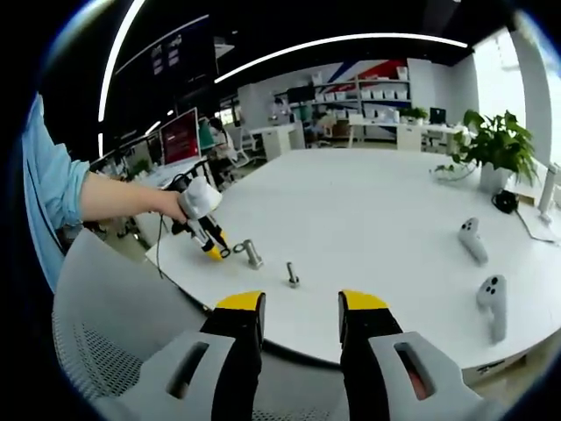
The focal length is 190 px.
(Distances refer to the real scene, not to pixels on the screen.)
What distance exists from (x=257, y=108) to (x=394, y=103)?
412.4cm

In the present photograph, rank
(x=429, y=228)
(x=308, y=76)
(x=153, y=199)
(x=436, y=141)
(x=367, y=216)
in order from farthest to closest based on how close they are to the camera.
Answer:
1. (x=308, y=76)
2. (x=436, y=141)
3. (x=367, y=216)
4. (x=429, y=228)
5. (x=153, y=199)

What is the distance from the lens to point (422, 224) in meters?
0.403

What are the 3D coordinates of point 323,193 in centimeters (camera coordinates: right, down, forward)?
(10.3, -6.2, 64.0)

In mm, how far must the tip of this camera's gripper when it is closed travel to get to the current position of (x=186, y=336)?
93

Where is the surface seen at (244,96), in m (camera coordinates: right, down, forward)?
(-1.588, -3.701, 4.994)

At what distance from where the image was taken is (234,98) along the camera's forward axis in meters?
5.095

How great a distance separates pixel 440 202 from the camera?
464 millimetres

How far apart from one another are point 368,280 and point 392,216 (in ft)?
0.749

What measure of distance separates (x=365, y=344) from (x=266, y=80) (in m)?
6.505

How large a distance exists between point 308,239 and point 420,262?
26.2 cm

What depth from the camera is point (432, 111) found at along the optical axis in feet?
7.871

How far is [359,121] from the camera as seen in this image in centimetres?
262.4

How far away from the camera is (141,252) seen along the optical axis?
1.760 meters

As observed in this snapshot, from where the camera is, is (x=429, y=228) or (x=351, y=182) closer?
(x=429, y=228)

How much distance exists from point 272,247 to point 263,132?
3.647 meters

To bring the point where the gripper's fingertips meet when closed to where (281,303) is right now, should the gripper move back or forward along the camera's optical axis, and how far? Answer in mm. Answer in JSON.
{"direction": "forward", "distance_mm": 170}

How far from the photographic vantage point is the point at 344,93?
444.4 cm

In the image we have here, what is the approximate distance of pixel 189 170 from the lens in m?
0.673

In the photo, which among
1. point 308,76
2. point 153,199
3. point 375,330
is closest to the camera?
point 375,330

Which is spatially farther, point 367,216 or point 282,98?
point 282,98

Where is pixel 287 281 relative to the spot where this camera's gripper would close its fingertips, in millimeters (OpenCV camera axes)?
(-25, 80, 214)

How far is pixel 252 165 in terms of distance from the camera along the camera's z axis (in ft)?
13.358

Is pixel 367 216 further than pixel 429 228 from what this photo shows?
Yes

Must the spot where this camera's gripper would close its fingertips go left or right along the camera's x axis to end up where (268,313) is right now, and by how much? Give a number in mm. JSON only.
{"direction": "left", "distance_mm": 55}

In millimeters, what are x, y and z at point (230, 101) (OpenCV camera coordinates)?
(-2139, -3655, 5133)

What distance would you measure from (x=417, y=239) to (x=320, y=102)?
5.586m
